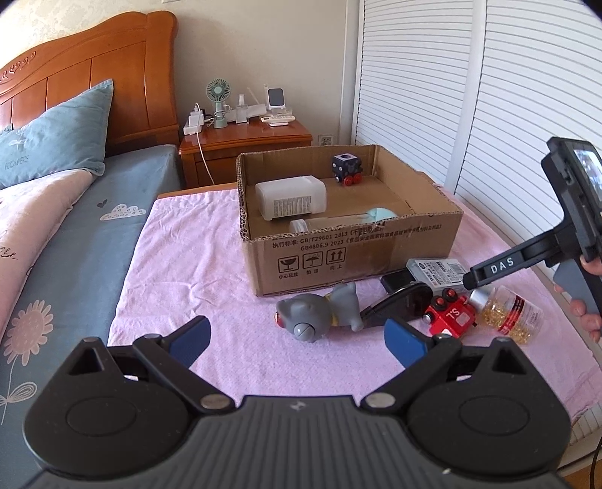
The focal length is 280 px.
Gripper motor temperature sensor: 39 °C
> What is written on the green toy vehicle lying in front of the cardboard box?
The toy vehicle in front of the box is red, not green, and it has 'T3' on it.
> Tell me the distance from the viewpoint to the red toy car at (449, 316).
23.3 centimeters
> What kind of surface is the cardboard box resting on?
It is resting on a flat surface covered with a pink cloth.
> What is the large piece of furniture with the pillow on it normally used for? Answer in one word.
Sleeping
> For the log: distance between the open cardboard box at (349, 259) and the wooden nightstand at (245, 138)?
76.9 centimeters
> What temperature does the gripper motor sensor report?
39 °C
